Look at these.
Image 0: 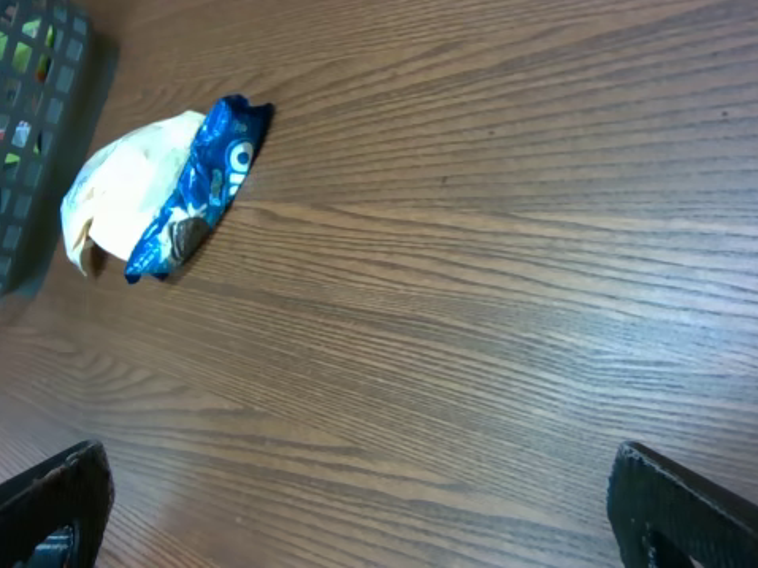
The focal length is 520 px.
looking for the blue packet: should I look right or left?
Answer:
left
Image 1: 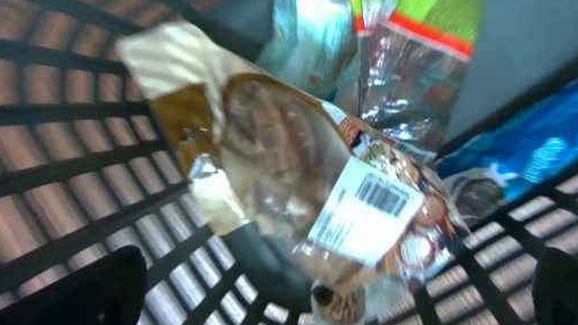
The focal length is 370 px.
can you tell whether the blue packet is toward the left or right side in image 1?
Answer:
right
